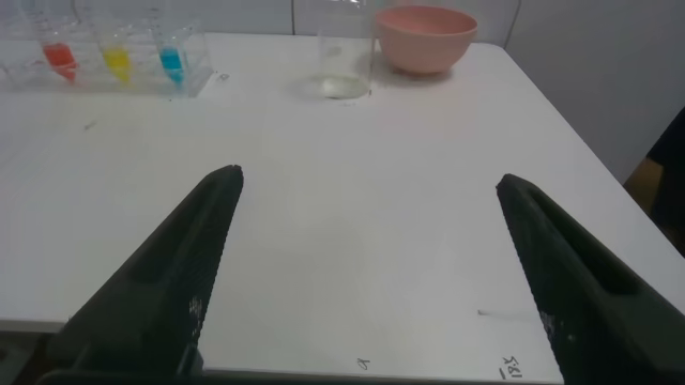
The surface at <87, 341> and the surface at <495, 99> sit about 51.5 cm from each other.
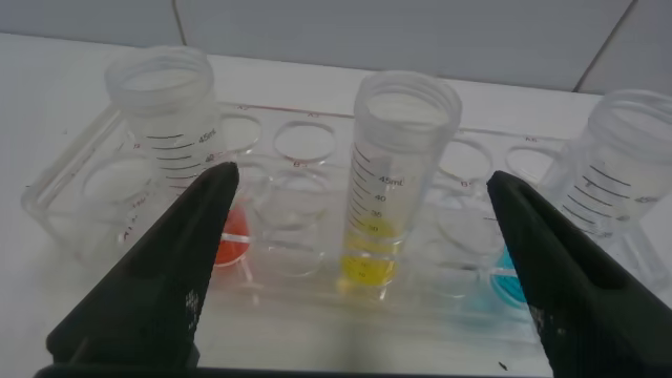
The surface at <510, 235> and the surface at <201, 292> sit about 9.3 cm from each other.
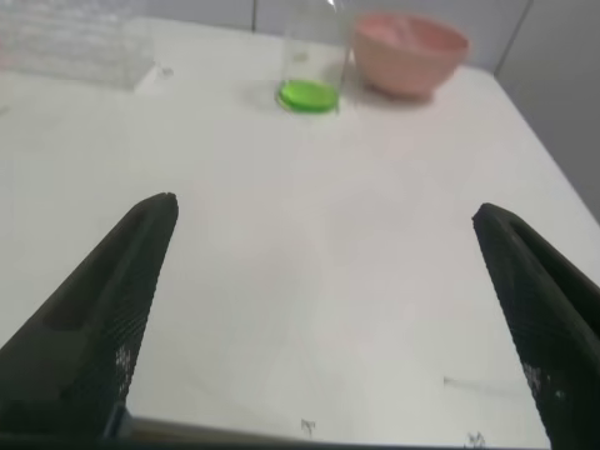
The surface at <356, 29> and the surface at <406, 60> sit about 7.7 cm from each other.
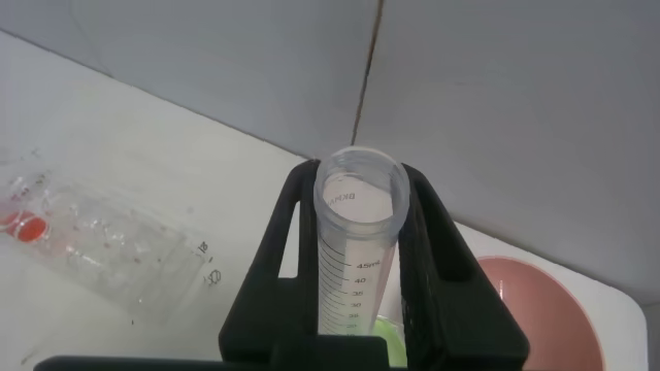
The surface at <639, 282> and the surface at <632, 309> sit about 3.3 cm from each other.
